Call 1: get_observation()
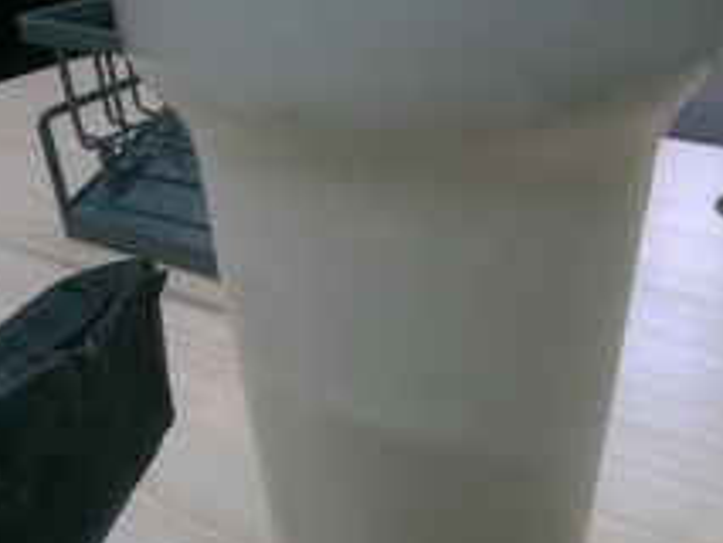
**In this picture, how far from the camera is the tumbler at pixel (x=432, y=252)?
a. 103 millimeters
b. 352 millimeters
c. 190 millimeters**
a

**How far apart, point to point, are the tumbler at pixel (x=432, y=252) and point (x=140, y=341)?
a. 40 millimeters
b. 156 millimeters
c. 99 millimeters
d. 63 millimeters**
a

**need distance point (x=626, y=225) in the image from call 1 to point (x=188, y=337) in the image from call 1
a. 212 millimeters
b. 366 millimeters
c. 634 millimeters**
a

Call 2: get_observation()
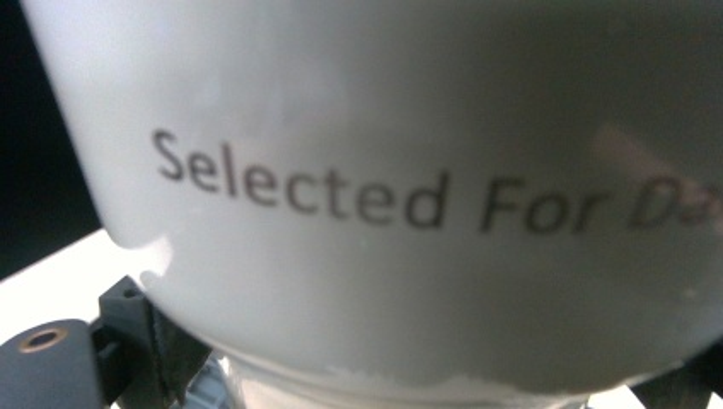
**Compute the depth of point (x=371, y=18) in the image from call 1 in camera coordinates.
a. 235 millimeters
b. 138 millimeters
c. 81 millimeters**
c

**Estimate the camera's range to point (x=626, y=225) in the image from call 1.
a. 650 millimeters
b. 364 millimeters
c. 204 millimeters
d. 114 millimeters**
d

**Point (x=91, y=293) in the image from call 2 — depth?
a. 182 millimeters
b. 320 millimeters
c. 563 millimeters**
b

